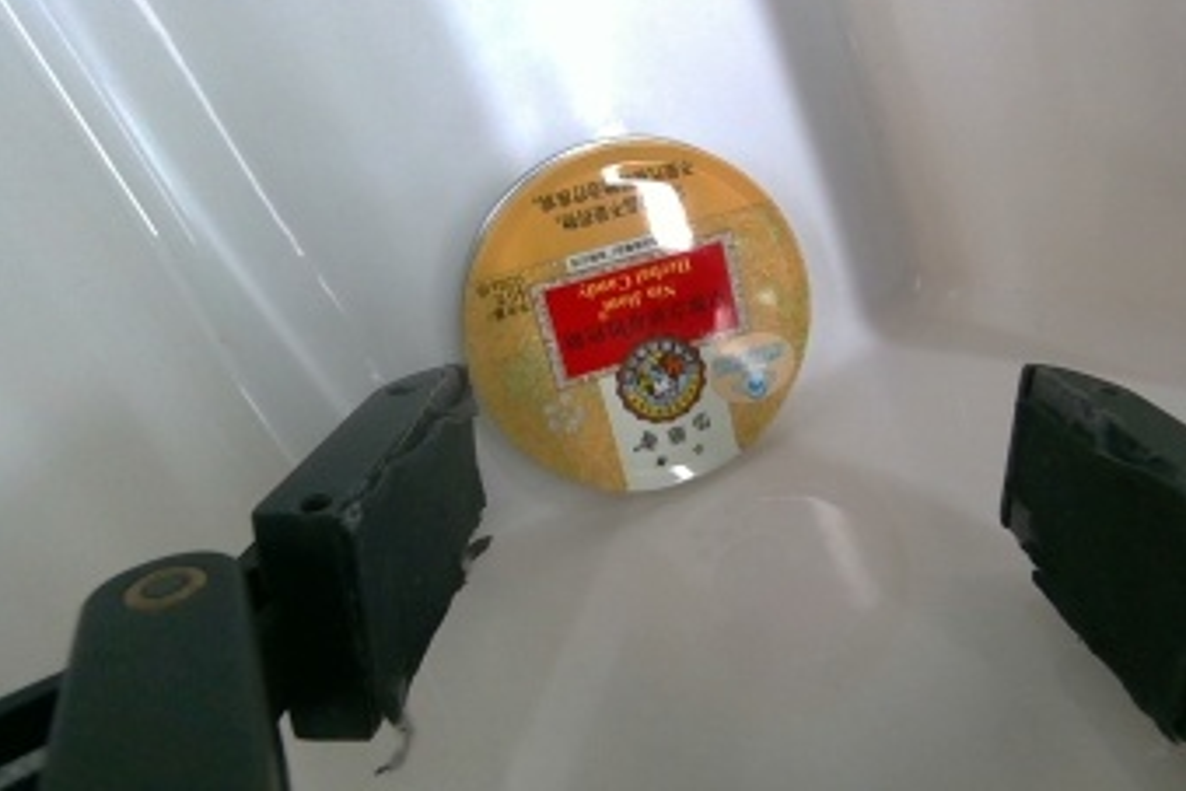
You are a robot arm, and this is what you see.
Operator: Can I get the width of the round yellow tin at (641,313)?
Robot: about 6.8 centimeters
Operator: camera to the white bin at (155,215) distance pls
Robot: about 14.3 centimeters
Operator: Along the viewing direction, how far away is the round yellow tin at (641,313)?
Robot: about 14.8 centimeters
